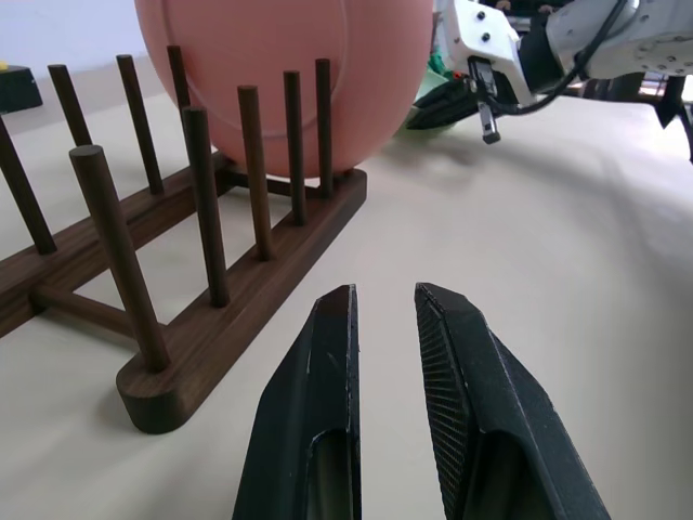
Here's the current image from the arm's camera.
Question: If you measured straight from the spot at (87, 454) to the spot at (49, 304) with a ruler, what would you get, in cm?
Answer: About 8.7 centimetres, straight-line.

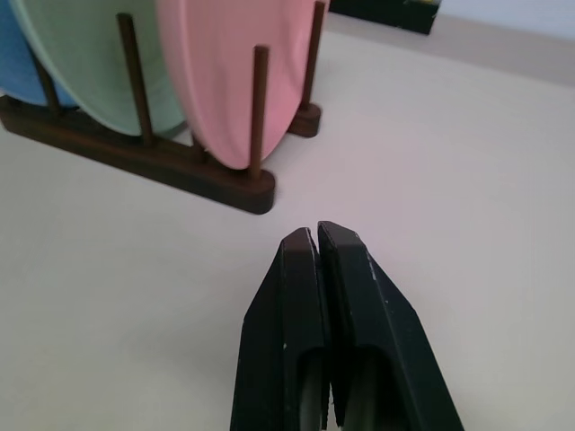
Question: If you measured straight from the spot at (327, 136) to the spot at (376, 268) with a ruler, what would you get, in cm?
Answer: About 24.6 centimetres, straight-line.

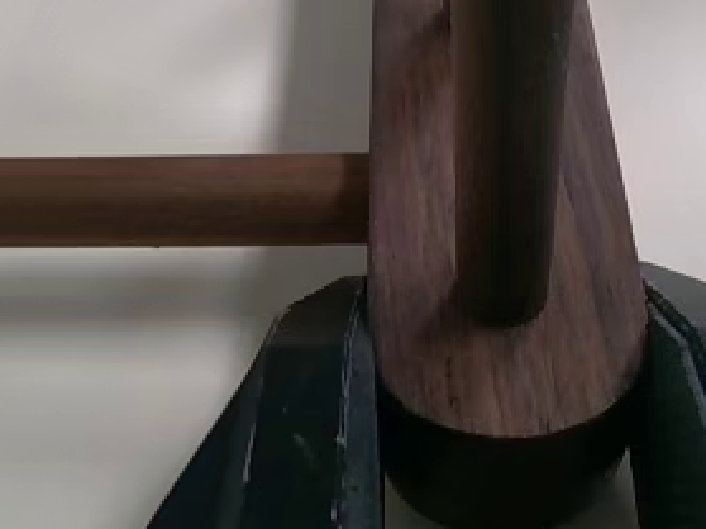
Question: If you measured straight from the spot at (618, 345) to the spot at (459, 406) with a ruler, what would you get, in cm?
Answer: About 1.4 centimetres, straight-line.

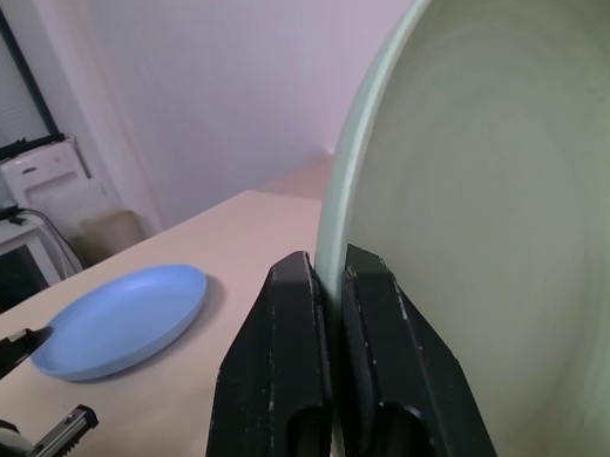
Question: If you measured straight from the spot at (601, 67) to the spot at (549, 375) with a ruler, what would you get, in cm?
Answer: About 10.5 centimetres, straight-line.

